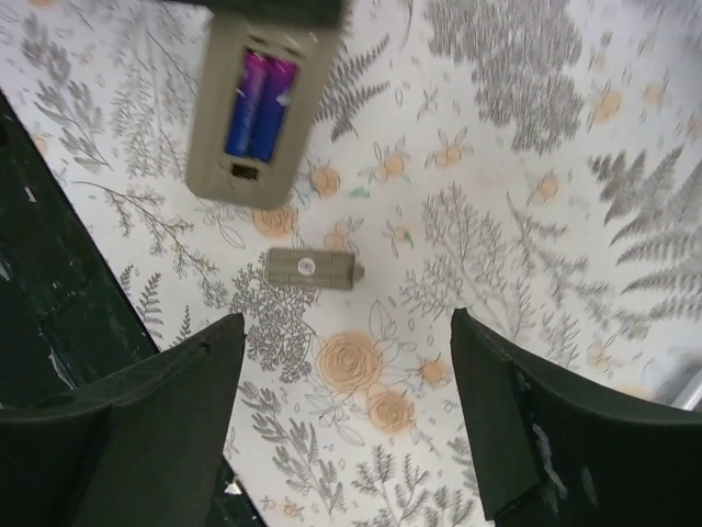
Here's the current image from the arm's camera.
Input: Work out how far left or right the flowered table cover at 502,156 is from the claw. (Unit: inches) Tell me briefly.
Output: It comes to 3.6in right.
Input: Work out how far left or right the purple battery at 249,90 is from the claw. (Unit: inches) Tell me briefly.
Output: It comes to 1.5in left.
Input: How far should the end effector advance along its axis to be level with the flowered table cover at 502,156? (Unit: inches) Tell me briefly.
Output: Roughly 5.4in.
Input: Quick one: depth of the purple battery at 249,90? (Unit: inches) Tell me briefly.
Output: Somewhere near 6.6in.
